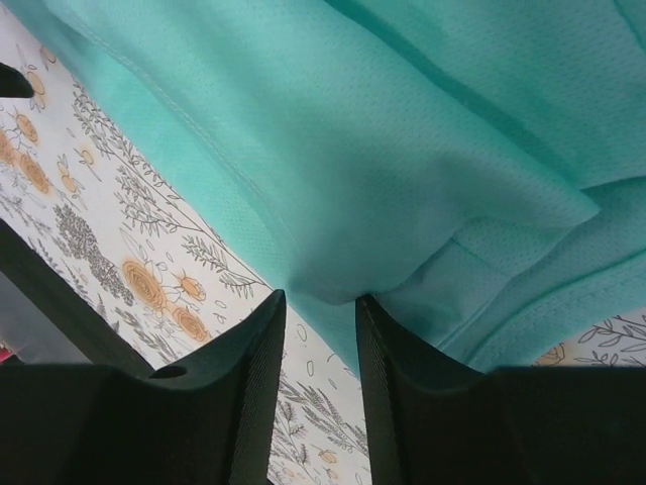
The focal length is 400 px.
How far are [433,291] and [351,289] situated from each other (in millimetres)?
27

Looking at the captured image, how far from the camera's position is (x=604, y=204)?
0.299 feet

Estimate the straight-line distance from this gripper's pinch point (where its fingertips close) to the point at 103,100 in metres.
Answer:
0.118

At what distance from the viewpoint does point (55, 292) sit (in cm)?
38.1

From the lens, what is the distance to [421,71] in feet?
0.315

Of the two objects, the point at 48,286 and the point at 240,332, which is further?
the point at 48,286

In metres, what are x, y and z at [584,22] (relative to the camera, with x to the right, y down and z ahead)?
(0.050, -0.043, 0.076)

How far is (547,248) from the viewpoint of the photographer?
0.098m

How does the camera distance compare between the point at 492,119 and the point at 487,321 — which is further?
the point at 487,321

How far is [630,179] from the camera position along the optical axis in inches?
3.40

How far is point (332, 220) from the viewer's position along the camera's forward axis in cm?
11.5

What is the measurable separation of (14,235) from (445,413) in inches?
16.95

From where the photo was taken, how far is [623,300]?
9.9 centimetres

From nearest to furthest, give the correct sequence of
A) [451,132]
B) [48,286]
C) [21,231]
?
[451,132], [21,231], [48,286]

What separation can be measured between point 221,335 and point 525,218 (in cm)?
7.7

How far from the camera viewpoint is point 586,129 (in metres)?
0.083

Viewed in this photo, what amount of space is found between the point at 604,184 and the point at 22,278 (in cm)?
50.9

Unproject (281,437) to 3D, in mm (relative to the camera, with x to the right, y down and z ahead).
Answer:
(-29, 129, 269)

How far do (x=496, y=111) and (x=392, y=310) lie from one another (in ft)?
0.232

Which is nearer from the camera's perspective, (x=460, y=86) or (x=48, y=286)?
(x=460, y=86)

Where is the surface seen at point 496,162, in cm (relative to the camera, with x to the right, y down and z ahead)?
(3.7, -1.8, 8.4)

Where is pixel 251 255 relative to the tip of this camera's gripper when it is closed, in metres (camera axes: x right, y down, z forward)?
(-0.027, -0.016, 0.009)

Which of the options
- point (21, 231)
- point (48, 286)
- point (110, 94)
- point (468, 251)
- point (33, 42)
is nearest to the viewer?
point (468, 251)

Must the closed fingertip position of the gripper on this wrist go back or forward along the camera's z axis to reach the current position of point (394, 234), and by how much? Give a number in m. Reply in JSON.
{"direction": "back", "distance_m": 0.042}

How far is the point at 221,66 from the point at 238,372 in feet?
0.252

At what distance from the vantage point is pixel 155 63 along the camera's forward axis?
0.373ft

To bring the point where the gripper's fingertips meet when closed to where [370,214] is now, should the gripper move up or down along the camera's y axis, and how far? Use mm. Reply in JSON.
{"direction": "up", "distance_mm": 28}
